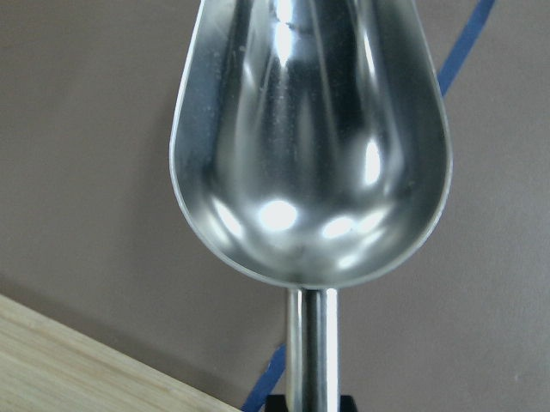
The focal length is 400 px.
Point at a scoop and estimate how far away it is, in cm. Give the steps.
Position in the image: (310, 145)
Endpoints: (180, 206), (443, 206)
Size in pixels = 443 - 180 = 263 px
Real size ≈ 9.1 cm
Distance = focal length · real size / size in pixels = 400 · 9.1 / 263 = 13.8 cm
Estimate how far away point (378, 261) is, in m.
0.13
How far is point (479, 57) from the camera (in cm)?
23.2
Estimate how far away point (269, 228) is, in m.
0.13
